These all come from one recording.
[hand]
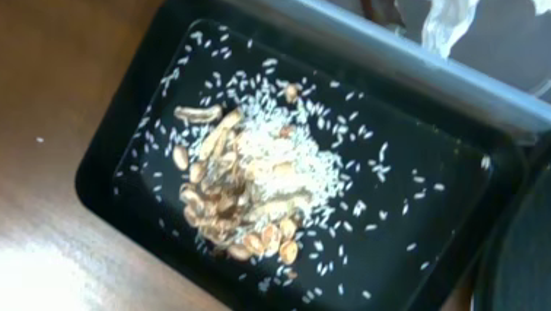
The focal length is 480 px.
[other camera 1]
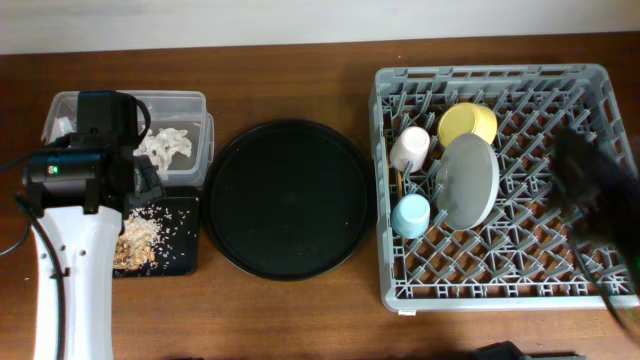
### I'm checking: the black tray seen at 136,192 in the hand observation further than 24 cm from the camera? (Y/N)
Y

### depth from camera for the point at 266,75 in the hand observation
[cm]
It's about 37.3 cm away.

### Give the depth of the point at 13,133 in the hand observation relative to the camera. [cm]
Approximately 42.4 cm.

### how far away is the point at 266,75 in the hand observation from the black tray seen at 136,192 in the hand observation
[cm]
Roughly 14.4 cm.

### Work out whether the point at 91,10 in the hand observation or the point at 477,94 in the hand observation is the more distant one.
The point at 91,10 in the hand observation, I'd say.

